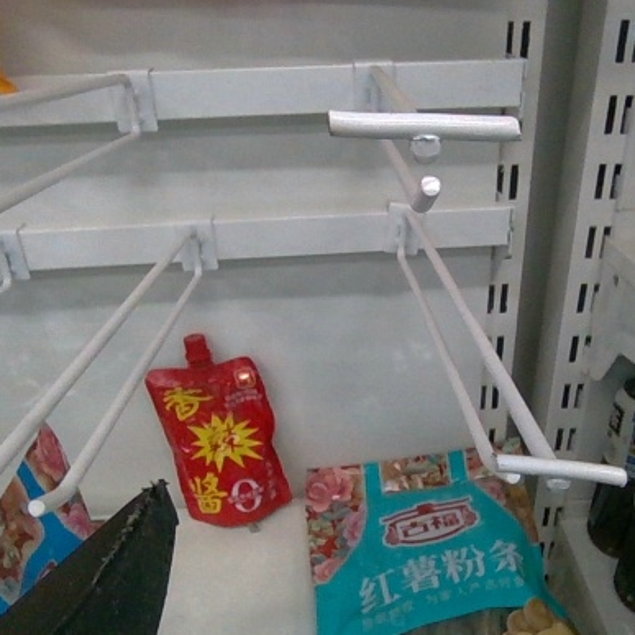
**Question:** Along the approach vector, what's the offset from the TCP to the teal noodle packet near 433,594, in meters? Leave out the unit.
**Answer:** 0.239

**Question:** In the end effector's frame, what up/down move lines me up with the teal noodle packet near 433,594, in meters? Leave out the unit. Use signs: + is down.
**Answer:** 0.298

